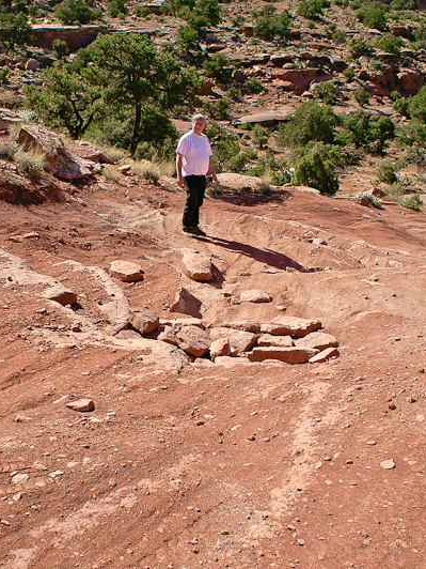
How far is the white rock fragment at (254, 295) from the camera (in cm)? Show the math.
Opposite edges: (240, 296), (273, 298)
Actual size ~ 35.7 cm
Size in the image = sqrt((273 - 240)**2 + (298 - 296)**2) = 33 px
Focal length ~ 510 px
Distance = focal length * actual size / size in the image = 510 * 35.7 / 33 = 551.7 cm
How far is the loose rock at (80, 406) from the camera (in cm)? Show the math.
Opposite edges: (65, 405), (94, 405)
Actual size ~ 18.0 cm
Size in the image = 94 - 65 = 29 px
Distance = focal length * actual size / size in the image = 510 * 18.0 / 29 = 316.6 cm
